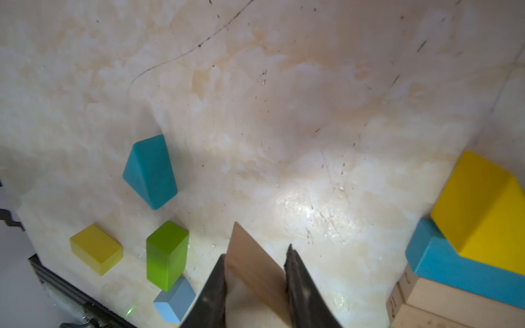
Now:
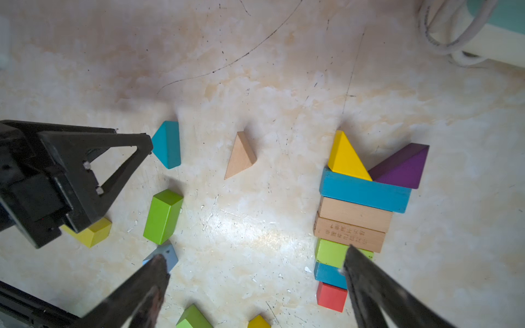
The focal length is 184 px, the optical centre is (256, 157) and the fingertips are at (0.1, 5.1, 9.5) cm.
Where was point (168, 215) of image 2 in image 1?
[169, 263]
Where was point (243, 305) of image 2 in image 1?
out of view
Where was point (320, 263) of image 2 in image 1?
out of view
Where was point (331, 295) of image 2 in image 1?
out of view
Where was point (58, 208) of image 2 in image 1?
out of view
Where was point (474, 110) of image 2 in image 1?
out of view
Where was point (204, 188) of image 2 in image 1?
[212, 224]
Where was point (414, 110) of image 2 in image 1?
out of view
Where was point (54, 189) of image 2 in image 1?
out of view
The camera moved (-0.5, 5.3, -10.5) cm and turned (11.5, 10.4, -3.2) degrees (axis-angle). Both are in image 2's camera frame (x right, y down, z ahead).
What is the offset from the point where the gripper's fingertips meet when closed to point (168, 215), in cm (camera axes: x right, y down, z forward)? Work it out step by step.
In image 1: (169, 263)
Lens distortion: small
With the camera's turn undone = (169, 263) rotated by (-11.5, -10.4, 3.2) degrees = (95, 331)
Disparity in y = 331 - 215 = 116 px
Pixels from centre = 331 - 157 = 174 px
Depth = (focal length * move down - pixels from centre * move ahead) / disparity = (184 * 5.3 - 174 * (-10.5)) / 116 = (975.2 - (-1827)) / 116 = 2802.2 / 116 = 24.2 cm
Right of the camera ≈ -11.4 cm
Down from the camera ≈ 7.0 cm
From the fingertips = (right, down, depth) - fingertips = (-11.4, 7.0, 24.2) - (0.1, 5.1, 9.5) = (-11.5, 1.9, 14.7) cm
Would the fingertips close on that exact spot? no
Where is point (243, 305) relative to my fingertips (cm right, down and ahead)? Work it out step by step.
In image 1: out of view, so can't triangulate
Depth by eye ≈ 27.6 cm
Right of the camera ≈ -1.9 cm
Down from the camera ≈ 20.7 cm
From the fingertips = (right, down, depth) - fingertips = (-1.9, 20.7, 27.6) - (0.1, 5.1, 9.5) = (-2.0, 15.6, 18.1) cm
Would the fingertips close on that exact spot? no
